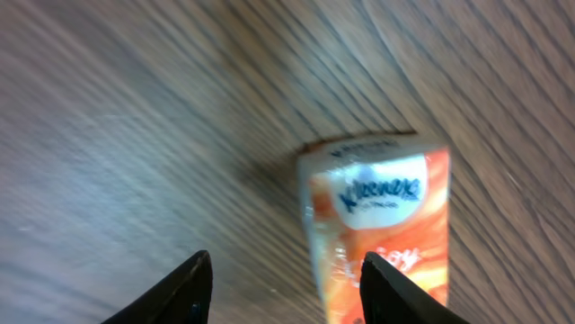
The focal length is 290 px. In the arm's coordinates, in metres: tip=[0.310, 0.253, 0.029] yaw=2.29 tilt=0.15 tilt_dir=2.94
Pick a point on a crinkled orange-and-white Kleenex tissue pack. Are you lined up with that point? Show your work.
Crinkled orange-and-white Kleenex tissue pack: pixel (374, 178)
Spot straight below the gripper: (275, 214)
Error right in the image: about 0.030 m
Error up in the image: about 0.027 m
Image right, in the arm's axes = (cos(yaw), sin(yaw)) = (cos(2.29), sin(2.29)) = (-0.659, 0.752)
Image up, in the arm's axes = (-sin(yaw), cos(yaw)) = (-0.752, -0.659)
Move = error right * image right + error up * image up = 0.030 * (-0.659, 0.752) + 0.027 * (-0.752, -0.659) = (-0.040, 0.005) m
New position = tip + move = (0.310, 0.253) + (-0.040, 0.005) = (0.270, 0.258) m
Length of the move = sqrt((-0.040)^2 + 0.005^2) = 0.040 m
Lined up (within 0.02 m)? 0.040 >= 0.02, so no
